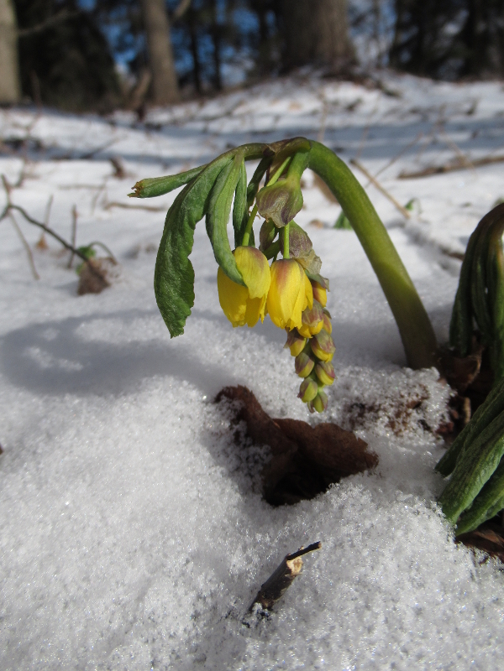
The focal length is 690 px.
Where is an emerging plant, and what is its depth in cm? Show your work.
Location: (278, 238)
Edges: (154, 178), (434, 359)
Size in the image = sqrt((434 - 154)**2 + (359 - 178)**2) = 333 px
Actual size ~ 5.7 cm
Depth = focal length * actual size / size in the image = 690 * 5.7 / 333 = 11.8 cm
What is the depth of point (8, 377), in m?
0.18
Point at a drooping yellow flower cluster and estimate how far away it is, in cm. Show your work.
Location: (286, 314)
Edges: (238, 247), (331, 382)
Size in the image = sqrt((331 - 238)**2 + (382 - 247)**2) = 164 px
Actual size ~ 2.8 cm
Depth = focal length * actual size / size in the image = 690 * 2.8 / 164 = 11.8 cm
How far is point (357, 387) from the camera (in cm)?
16.3
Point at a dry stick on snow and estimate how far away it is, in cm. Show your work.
Location: (281, 578)
Edges: (250, 611), (318, 541)
Size in the image = sqrt((318 - 250)**2 + (611 - 541)**2) = 98 px
Actual size ~ 1.7 cm
Depth = focal length * actual size / size in the image = 690 * 1.7 / 98 = 12.0 cm
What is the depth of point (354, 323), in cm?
18.5
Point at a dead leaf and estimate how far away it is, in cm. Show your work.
Location: (298, 451)
Edges: (216, 399), (355, 473)
Size in the image = sqrt((355 - 216)**2 + (473 - 399)**2) = 157 px
Actual size ~ 3.4 cm
Depth = focal length * actual size / size in the image = 690 * 3.4 / 157 = 14.9 cm
